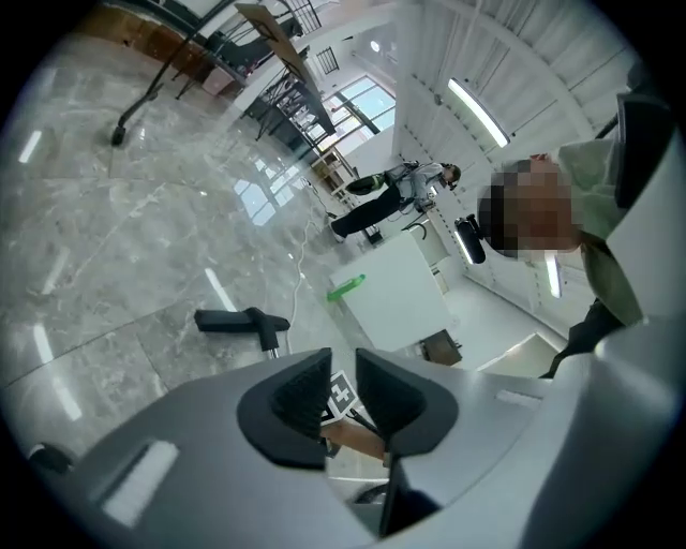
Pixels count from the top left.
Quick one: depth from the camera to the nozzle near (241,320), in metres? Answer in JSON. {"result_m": 0.326}
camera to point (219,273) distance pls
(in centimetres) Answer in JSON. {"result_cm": 37.3}
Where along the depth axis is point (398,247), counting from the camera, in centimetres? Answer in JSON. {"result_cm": 85.2}
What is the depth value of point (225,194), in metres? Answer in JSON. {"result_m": 0.526}
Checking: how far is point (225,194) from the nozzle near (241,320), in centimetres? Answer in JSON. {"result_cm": 51.7}
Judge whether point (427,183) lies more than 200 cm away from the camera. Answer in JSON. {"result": false}
